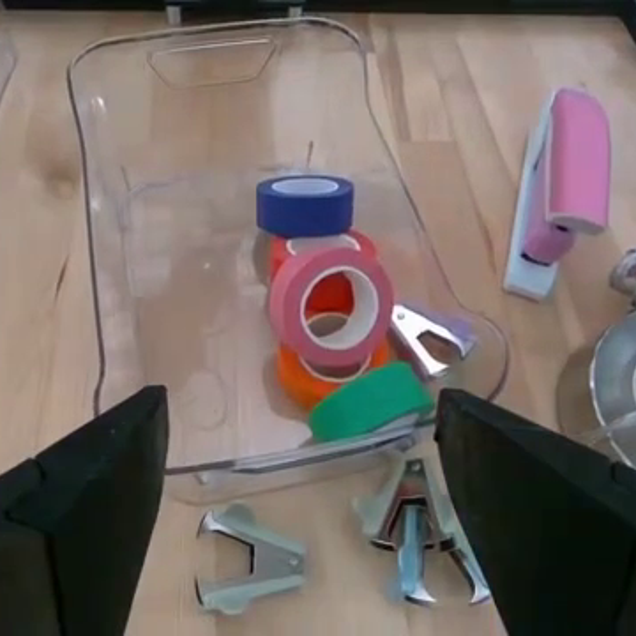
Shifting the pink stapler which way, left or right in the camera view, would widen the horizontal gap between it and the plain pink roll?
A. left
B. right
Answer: B
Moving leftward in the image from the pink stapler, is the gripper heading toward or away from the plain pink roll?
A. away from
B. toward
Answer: B
